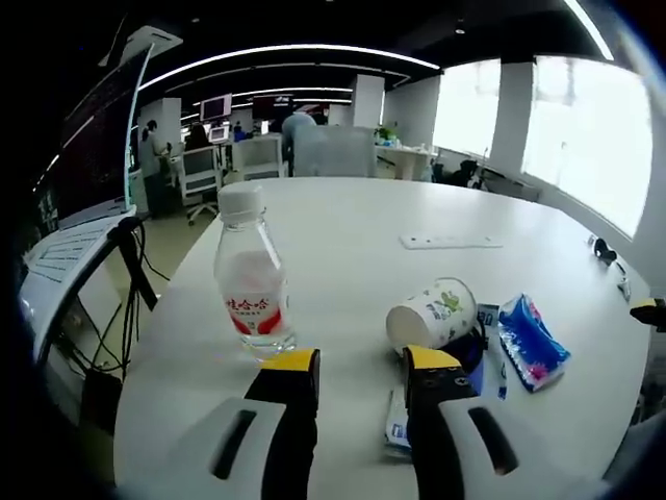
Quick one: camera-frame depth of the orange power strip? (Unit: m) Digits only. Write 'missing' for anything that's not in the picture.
missing
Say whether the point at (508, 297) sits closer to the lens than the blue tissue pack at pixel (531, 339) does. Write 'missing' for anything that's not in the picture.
No
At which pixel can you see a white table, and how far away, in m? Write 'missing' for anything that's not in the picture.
(343, 219), 0.521 metres
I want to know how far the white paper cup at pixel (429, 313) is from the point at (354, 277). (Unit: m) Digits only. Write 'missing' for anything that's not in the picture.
0.176
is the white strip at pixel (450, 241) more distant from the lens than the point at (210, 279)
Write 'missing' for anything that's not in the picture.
Yes
